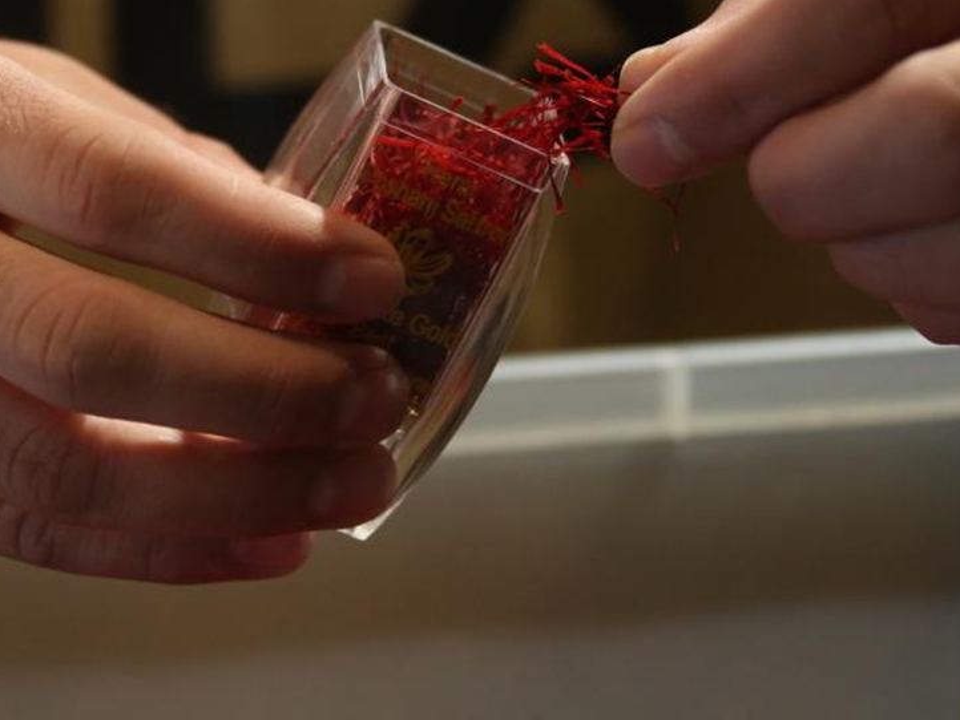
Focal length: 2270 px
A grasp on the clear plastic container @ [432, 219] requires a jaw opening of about 0.047 m.
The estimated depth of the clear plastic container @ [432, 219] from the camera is 0.320 m.
